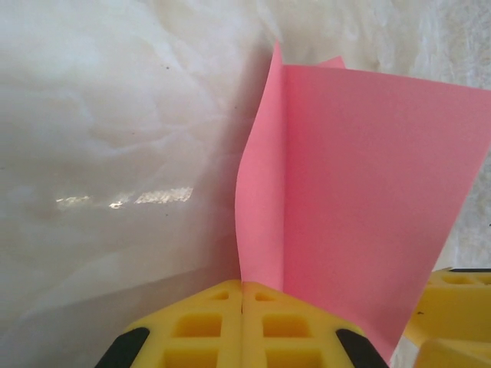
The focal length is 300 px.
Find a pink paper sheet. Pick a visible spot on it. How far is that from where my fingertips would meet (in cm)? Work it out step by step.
Where the fingertips would meet: at (243, 296), depth ≈ 9.4 cm
Pink paper sheet: at (362, 160), depth ≈ 9.7 cm
Ahead = object depth − fingertip depth = 9.7 − 9.4 = 0.3 cm
Right of the fingertips ≈ 3.9 cm
Down from the fingertips ≈ -4.3 cm
Straight-line distance = √(ahead² + right² + down²) = √(0.3² + 3.9² + (-4.3)²) = 5.8 cm
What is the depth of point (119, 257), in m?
0.083
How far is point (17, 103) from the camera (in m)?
0.069
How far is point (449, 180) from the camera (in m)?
0.087
